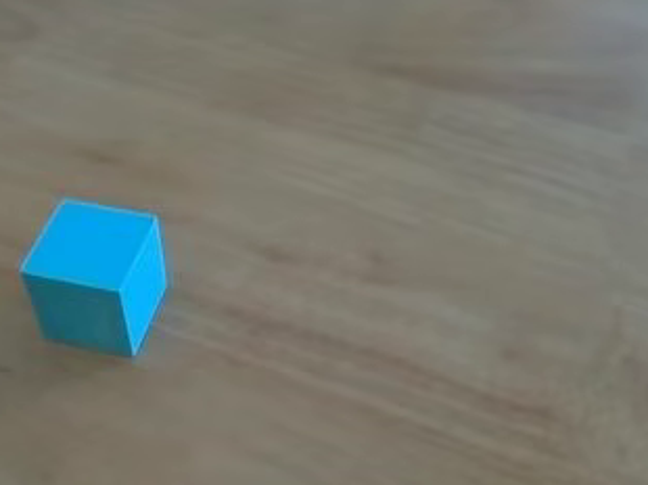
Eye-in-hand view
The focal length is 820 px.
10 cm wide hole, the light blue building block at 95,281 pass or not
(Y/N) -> Y
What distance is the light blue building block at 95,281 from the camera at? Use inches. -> 9 in.
